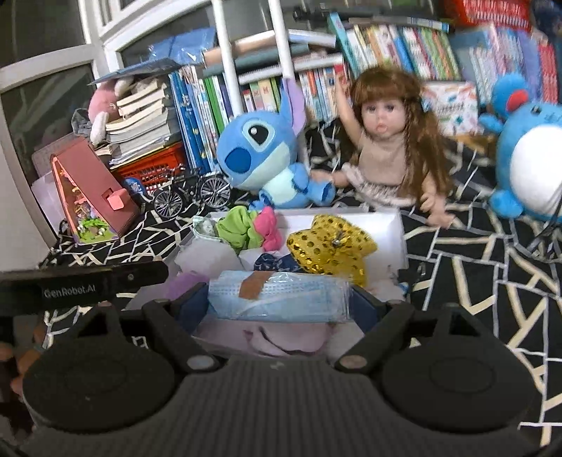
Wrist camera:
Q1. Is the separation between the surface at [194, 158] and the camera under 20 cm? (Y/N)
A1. N.

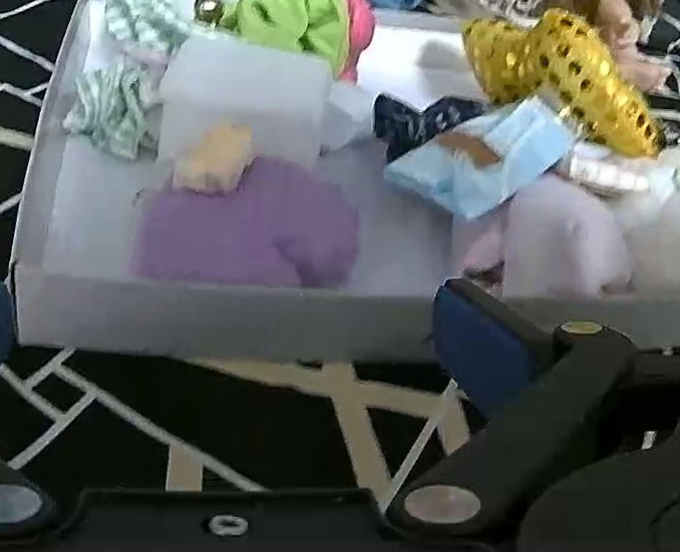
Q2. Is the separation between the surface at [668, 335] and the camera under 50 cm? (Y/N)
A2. Y.

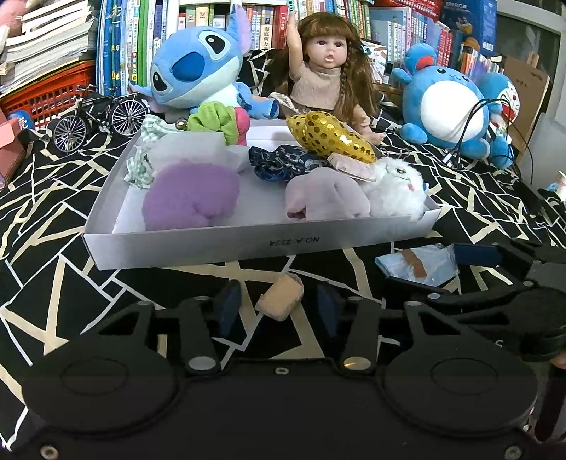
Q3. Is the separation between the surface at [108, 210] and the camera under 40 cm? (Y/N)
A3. Y.

